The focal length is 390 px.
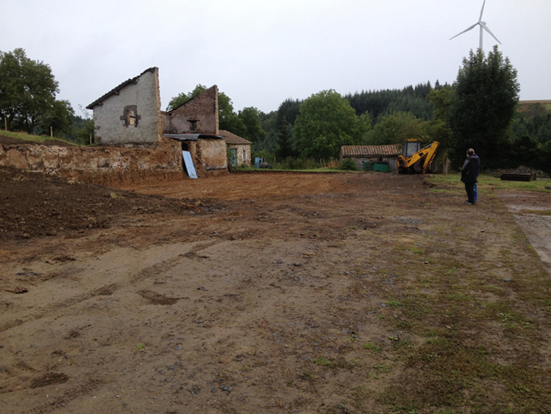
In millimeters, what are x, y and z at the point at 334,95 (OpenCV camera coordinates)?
(9700, -18261, 63841)

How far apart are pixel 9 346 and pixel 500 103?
2891cm

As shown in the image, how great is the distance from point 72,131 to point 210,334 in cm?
5043

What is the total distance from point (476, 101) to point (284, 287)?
25984 millimetres

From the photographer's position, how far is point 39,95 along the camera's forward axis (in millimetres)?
39300

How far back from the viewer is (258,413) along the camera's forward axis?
247 centimetres

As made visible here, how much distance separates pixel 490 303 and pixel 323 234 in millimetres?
3670

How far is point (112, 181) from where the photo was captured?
1913cm

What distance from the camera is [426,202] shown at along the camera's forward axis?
479 inches

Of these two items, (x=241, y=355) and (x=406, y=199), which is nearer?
(x=241, y=355)

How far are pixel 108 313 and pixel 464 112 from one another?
27697mm

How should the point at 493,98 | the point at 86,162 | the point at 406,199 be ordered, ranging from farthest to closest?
the point at 493,98
the point at 86,162
the point at 406,199

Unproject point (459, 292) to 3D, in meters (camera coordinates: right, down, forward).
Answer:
(2.15, 0.99, 4.54)

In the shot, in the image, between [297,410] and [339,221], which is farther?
[339,221]

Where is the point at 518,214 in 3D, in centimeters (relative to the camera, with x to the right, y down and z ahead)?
(594, 19, 950)

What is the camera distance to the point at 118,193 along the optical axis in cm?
1099

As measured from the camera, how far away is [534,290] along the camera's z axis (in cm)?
449

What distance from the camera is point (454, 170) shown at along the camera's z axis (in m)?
28.4

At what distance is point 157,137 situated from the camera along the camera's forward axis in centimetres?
2544

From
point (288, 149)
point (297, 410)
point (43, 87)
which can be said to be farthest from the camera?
point (288, 149)

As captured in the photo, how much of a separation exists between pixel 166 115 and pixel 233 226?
96.6ft

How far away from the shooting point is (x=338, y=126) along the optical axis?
2466 inches

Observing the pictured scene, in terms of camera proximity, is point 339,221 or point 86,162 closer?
point 339,221
